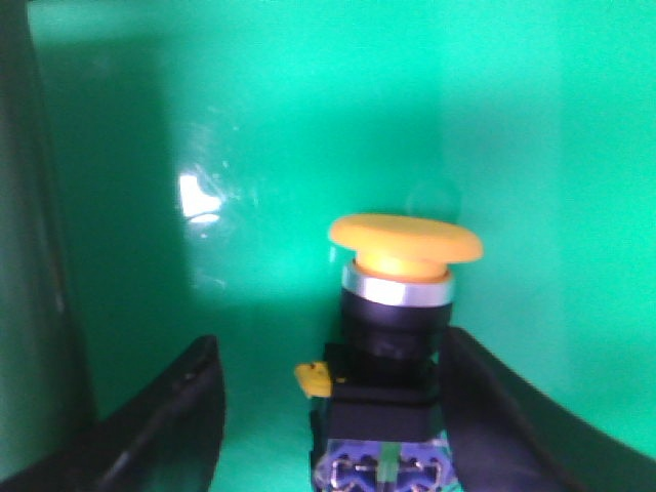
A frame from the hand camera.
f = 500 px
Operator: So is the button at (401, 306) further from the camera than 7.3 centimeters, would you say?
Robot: Yes.
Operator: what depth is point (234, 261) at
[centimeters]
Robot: 13.1 centimeters.
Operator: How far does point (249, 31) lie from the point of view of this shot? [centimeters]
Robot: 12.6 centimeters.
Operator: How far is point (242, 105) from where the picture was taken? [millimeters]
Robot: 128 millimeters.
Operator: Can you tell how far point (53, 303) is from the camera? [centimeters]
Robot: 8.7 centimeters.
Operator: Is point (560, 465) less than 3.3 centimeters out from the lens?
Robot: No.
